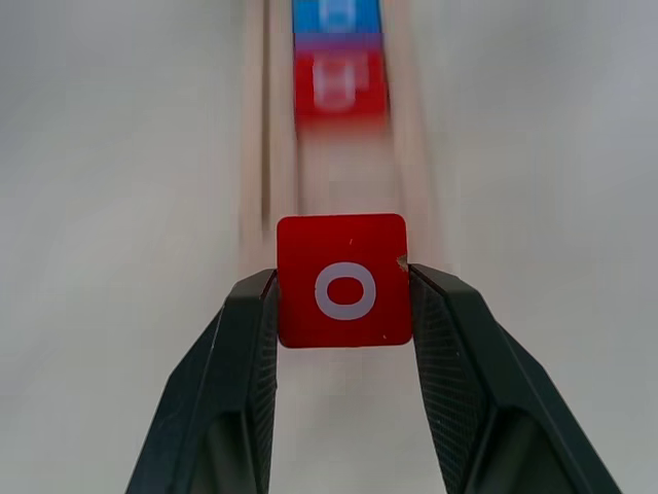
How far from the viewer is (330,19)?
164mm

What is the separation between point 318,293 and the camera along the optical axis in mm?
98

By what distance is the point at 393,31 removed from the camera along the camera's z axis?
16.3 cm

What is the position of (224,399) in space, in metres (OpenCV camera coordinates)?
(-0.015, 0.022, 0.059)

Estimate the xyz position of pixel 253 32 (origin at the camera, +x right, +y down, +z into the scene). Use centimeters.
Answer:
(-2.9, -8.8, 16.6)

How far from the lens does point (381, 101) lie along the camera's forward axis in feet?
0.518

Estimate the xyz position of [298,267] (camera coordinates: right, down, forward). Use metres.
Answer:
(-0.006, 0.005, 0.099)

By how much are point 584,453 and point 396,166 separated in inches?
4.50

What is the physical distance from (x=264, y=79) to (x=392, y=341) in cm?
11.8

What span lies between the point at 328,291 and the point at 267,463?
3.9 cm

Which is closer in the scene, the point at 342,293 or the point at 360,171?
the point at 342,293

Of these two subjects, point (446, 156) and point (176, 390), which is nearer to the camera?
point (176, 390)

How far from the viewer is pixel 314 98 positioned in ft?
0.520

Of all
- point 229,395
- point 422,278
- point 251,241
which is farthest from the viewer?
point 251,241

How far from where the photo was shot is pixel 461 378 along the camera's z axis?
0.213 feet

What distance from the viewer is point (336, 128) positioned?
156 millimetres

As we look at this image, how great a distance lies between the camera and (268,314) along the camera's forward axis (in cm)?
7.9

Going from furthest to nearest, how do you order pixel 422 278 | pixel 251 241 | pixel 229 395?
1. pixel 251 241
2. pixel 422 278
3. pixel 229 395

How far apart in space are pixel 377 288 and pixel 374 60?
0.106 meters

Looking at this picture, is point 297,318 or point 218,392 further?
point 297,318

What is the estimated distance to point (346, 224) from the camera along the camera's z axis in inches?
3.95

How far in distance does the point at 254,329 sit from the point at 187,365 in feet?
0.040
